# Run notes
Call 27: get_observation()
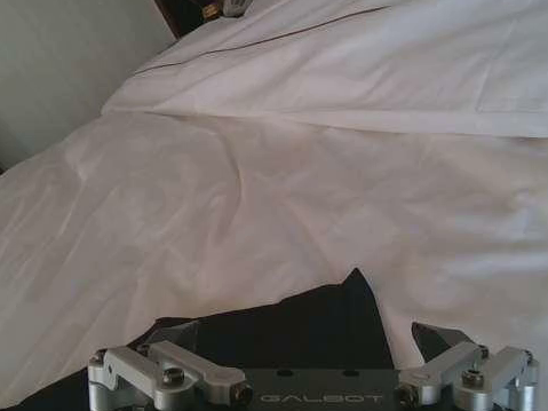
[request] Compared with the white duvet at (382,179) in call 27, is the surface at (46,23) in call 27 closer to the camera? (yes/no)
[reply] no
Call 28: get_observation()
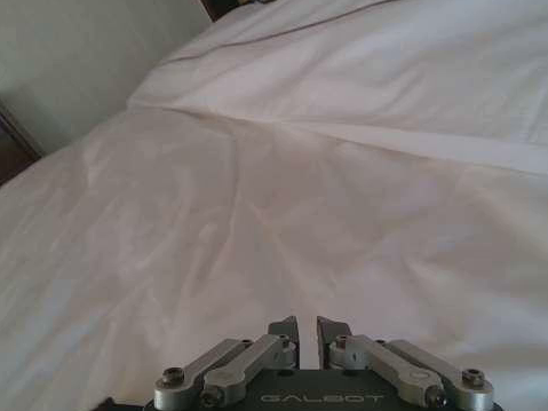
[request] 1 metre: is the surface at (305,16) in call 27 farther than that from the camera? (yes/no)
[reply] no
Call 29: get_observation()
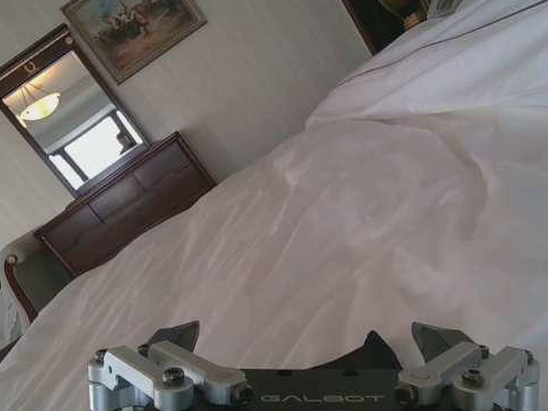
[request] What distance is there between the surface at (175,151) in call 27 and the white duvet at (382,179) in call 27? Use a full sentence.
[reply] The segment joining the surface at (175,151) in call 27 and the white duvet at (382,179) in call 27 has a length of 0.433 metres.
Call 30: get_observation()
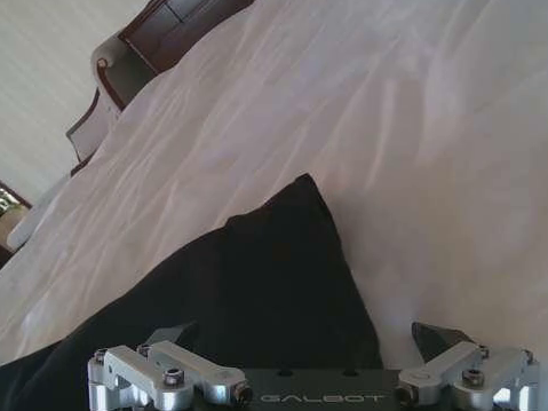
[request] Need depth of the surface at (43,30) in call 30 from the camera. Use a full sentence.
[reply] The z-distance from the camera to the surface at (43,30) in call 30 is 3.418 metres.
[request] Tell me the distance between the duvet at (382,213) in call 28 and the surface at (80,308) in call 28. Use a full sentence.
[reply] The direct distance between the duvet at (382,213) in call 28 and the surface at (80,308) in call 28 works out to 0.334 metres.
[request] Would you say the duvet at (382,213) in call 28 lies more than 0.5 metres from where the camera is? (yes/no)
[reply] no
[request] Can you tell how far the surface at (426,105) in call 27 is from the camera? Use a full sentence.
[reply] The distance between the lens and the surface at (426,105) in call 27 is 0.445 metres.
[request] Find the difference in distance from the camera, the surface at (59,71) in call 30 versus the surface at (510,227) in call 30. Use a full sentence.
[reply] Compared with the surface at (510,227) in call 30, the surface at (59,71) in call 30 is farther from the lens by 3.396 metres.
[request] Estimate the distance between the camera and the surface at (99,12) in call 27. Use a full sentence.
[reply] As far as I can tell, the surface at (99,12) in call 27 is 3.192 metres from the camera.
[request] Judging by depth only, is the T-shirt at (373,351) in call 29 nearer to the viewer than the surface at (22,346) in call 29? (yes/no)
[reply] yes
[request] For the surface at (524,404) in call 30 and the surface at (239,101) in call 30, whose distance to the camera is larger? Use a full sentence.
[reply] Of the surface at (524,404) in call 30 and the surface at (239,101) in call 30, the one farther from the camera is the surface at (239,101) in call 30.
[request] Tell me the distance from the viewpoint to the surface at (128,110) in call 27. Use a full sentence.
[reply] Relative to the camera, the surface at (128,110) in call 27 sits at a depth of 1.286 metres.
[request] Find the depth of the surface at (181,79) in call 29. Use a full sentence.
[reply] As far as I can tell, the surface at (181,79) in call 29 is 3.318 metres from the camera.
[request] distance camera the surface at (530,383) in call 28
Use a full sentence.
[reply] The depth of the surface at (530,383) in call 28 is 0.199 metres.
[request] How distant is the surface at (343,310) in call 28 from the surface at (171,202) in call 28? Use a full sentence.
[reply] The vector from the surface at (171,202) in call 28 to the surface at (343,310) in call 28 has a length of 0.342 metres.
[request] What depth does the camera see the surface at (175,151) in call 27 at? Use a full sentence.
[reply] The camera is separated from the surface at (175,151) in call 27 by 0.763 metres.
